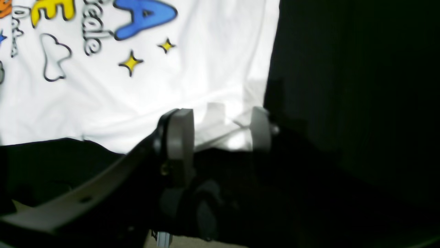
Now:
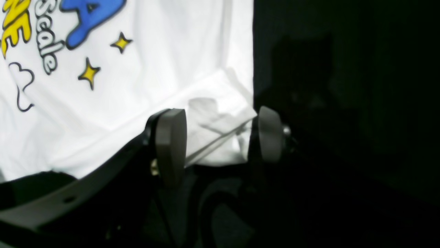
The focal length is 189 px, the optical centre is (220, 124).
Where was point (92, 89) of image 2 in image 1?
[130, 76]
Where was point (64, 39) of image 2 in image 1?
[112, 30]
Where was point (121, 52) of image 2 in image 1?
[166, 53]
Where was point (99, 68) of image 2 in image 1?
[141, 60]
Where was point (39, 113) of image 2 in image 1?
[69, 86]
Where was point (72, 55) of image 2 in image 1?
[118, 45]
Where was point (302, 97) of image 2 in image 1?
[295, 113]
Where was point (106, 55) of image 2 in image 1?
[151, 52]
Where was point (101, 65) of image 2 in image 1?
[144, 59]
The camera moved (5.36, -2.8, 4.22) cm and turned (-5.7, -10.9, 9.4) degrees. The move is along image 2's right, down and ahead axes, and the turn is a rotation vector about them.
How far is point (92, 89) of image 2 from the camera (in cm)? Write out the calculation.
Same point in image 1: (130, 76)
Lens distortion: small
Corrected for the turn = (130, 76) rotated by (5.7, 10.9, -9.4) degrees = (161, 72)
Disparity in x = 161 - 92 = 69 px
Pixels from centre = 161 - 220 = -59 px
Depth = (focal length * move right - pixels from centre * move ahead) / disparity = (189 * 5.36 - (-59) * 4.22) / 69 = (1013.04 - (-248.98)) / 69 = 1262.02 / 69 = 18.3 cm
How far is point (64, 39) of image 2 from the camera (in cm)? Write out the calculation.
Same point in image 1: (112, 30)
Lens distortion: small
Corrected for the turn = (112, 30) rotated by (5.7, 10.9, -9.4) degrees = (137, 31)
Disparity in x = 137 - 64 = 73 px
Pixels from centre = 137 - 220 = -83 px
Depth = (focal length * move right - pixels from centre * move ahead) / disparity = (189 * 5.36 - (-83) * 4.22) / 73 = (1013.04 - (-350.26)) / 73 = 1363.3 / 73 = 18.7 cm
